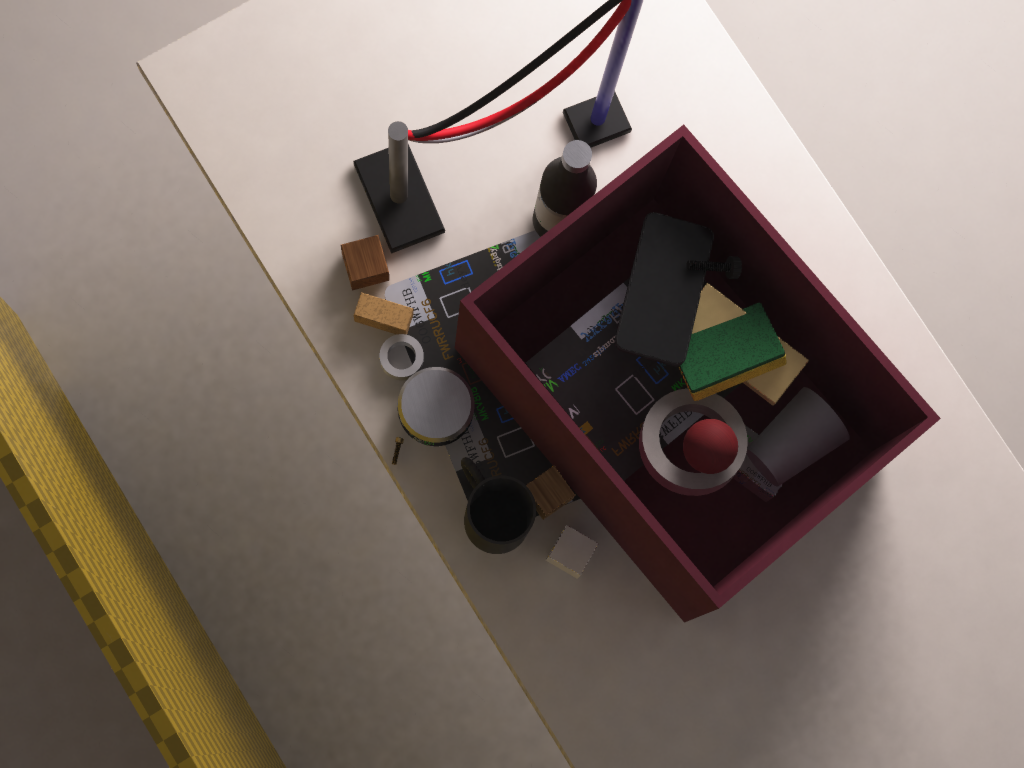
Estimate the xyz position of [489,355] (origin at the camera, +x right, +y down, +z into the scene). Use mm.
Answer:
(-24, -30, 1823)

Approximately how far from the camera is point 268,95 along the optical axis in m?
2.018

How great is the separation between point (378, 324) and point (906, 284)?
3.462 feet

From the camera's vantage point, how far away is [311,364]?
2.599m

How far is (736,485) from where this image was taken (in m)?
1.956

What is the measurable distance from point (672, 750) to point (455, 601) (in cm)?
69.9

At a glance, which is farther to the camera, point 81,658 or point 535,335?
point 81,658

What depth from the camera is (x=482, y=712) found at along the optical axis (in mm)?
2514

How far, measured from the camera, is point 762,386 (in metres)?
1.819

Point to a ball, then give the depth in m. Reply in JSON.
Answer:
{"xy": [710, 446], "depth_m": 1.768}

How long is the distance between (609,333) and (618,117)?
301 millimetres

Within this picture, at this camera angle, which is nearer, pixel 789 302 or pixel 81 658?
pixel 789 302

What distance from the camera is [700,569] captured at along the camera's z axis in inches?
76.16

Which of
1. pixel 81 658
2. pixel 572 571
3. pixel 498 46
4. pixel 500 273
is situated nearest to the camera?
pixel 500 273

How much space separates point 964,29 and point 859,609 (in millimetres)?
1207

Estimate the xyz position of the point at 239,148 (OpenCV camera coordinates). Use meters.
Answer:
(-0.313, -0.271, 2.003)

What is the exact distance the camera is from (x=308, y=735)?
249.3 centimetres

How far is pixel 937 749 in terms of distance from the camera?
1915mm
